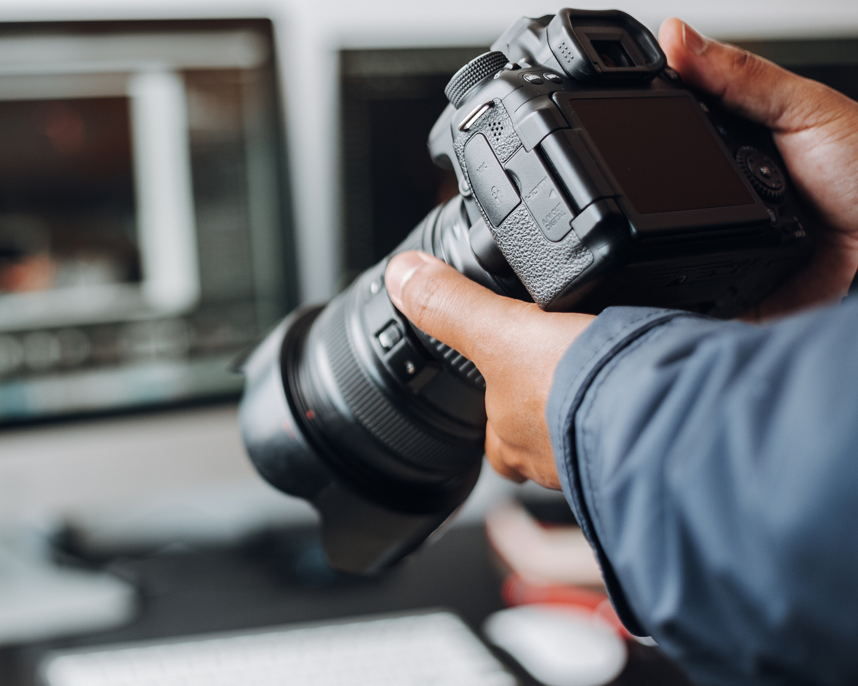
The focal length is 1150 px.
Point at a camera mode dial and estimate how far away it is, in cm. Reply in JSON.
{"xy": [473, 75], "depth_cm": 38.5}
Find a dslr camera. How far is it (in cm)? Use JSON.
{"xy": [518, 231], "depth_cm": 36.2}
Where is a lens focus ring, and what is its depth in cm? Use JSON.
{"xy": [382, 405], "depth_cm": 43.9}
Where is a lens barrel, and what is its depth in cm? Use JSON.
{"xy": [370, 410], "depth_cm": 44.3}
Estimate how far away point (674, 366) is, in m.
0.312
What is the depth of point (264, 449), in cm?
46.2
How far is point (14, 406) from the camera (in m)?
0.637
